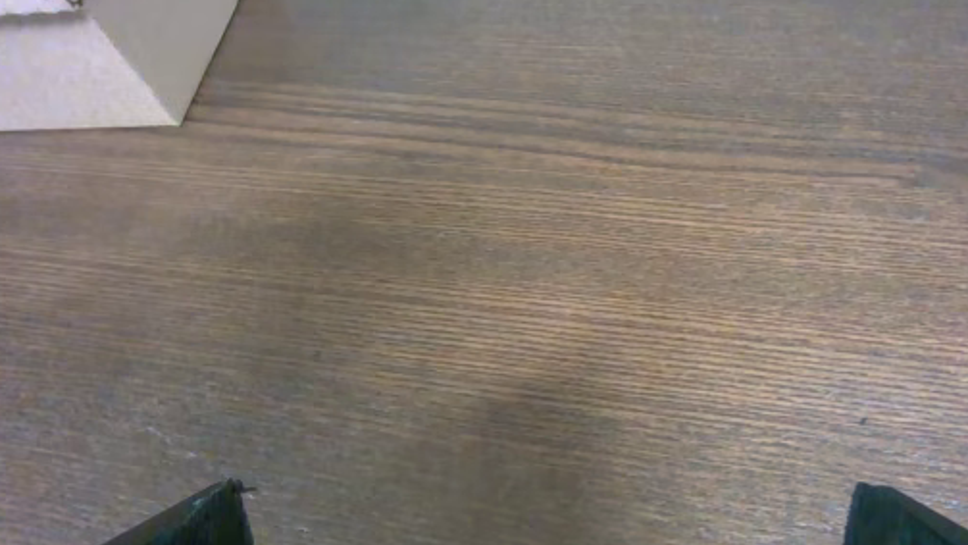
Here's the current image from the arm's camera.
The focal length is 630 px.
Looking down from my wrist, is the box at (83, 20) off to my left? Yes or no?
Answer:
yes
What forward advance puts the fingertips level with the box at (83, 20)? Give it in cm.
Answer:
17.7 centimetres
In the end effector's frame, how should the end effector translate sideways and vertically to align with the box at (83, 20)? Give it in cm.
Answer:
left: 17.7 centimetres, then up: 6.6 centimetres
